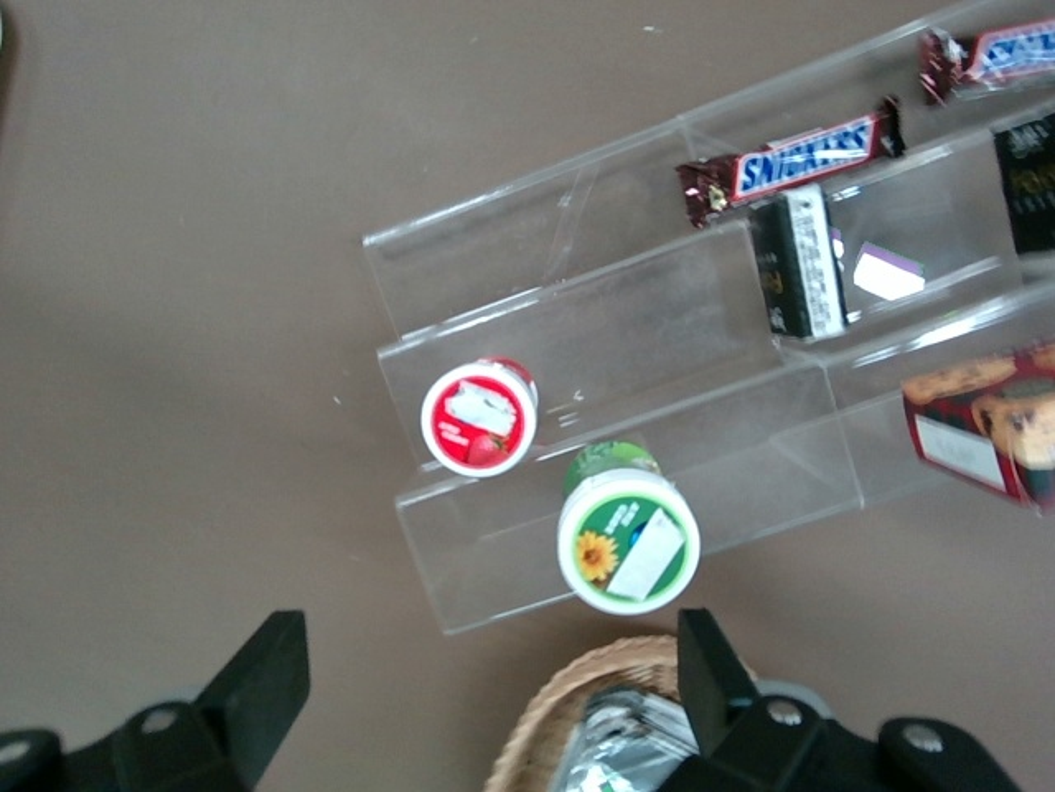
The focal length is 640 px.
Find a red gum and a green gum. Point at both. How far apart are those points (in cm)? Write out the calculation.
Red gum: pixel (480, 414), depth: about 30.4 cm
Green gum: pixel (628, 535), depth: about 24.3 cm
Gap in the image plane: about 7.6 cm
Depth gap = 30.4 - 24.3 = 6.1 cm
Distance = sqrt(gap in the image plane^2 + depth gap^2) = sqrt(7.6^2 + 6.1^2) = 9.7 cm
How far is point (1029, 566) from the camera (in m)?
0.473
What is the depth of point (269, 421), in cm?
48.5
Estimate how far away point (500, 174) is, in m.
0.455
